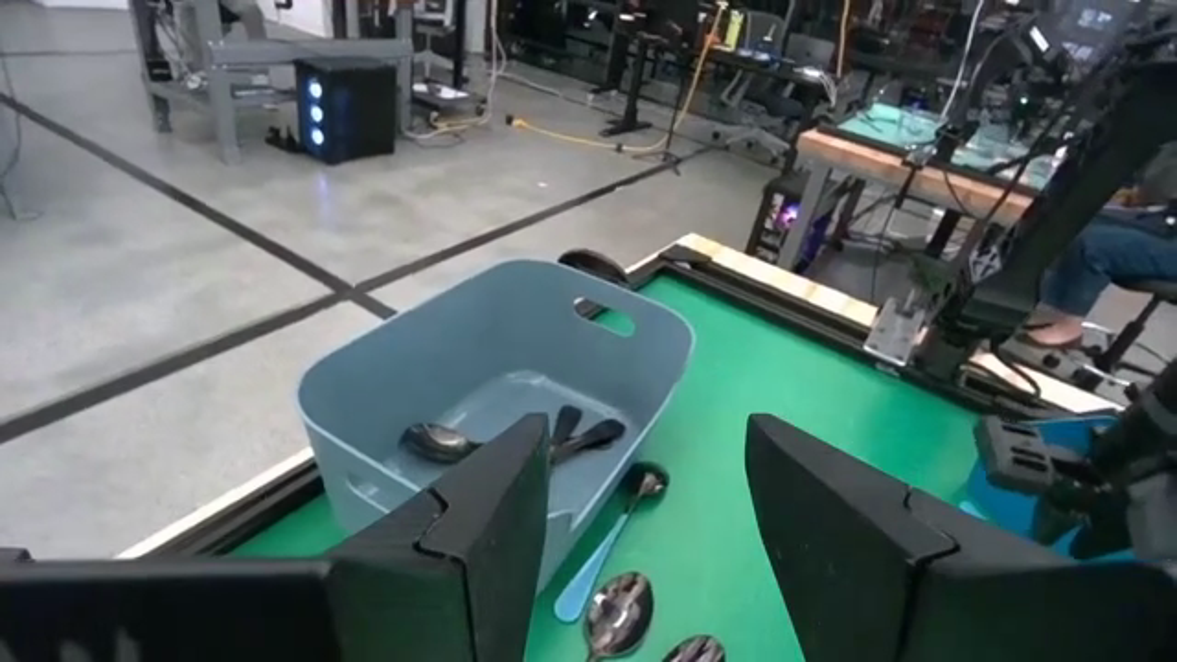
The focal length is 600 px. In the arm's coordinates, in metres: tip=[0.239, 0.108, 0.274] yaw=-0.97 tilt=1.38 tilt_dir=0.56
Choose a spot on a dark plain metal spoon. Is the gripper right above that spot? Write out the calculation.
Dark plain metal spoon: at (618, 616)
Spot straight below the gripper: below the picture
Offset right in the picture ~ 0.055 m
Offset up in the picture ~ 0.142 m
Picture right, in the arm's axes = (cos(yaw), sin(yaw)) = (cos(-0.97), sin(-0.97)) = (0.565, -0.825)
Picture up, in the arm's axes = (-sin(yaw), cos(yaw)) = (0.825, 0.565)
Move = offset right * picture right + offset up * picture up = 0.055 * (0.565, -0.825) + 0.142 * (0.825, 0.565) = (0.148, 0.035) m
Target = tip + move = (0.239, 0.108) + (0.148, 0.035) = (0.387, 0.143) m
Length of the move = sqrt(0.148**2 + 0.035**2) = 0.152 m
Lined up (within 0.02 m)? 0.152 >= 0.02, so no
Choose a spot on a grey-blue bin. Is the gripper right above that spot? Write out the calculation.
Grey-blue bin: at (491, 355)
Spot straight below the gripper: below the picture
Offset right in the picture ~ -0.061 m
Offset up in the picture ~ 0.371 m
Picture right, in the arm's axes = (cos(yaw), sin(yaw)) = (cos(-0.97), sin(-0.97)) = (0.565, -0.825)
Picture up, in the arm's axes = (-sin(yaw), cos(yaw)) = (0.825, 0.565)
Move = offset right * picture right + offset up * picture up = -0.061 * (0.565, -0.825) + 0.371 * (0.825, 0.565) = (0.272, 0.260) m
Target = tip + move = (0.239, 0.108) + (0.272, 0.260) = (0.511, 0.368) m
Length of the move = sqrt(0.272**2 + 0.260**2) = 0.376 m
Lined up (within 0.02 m)? 0.376 >= 0.02, so no
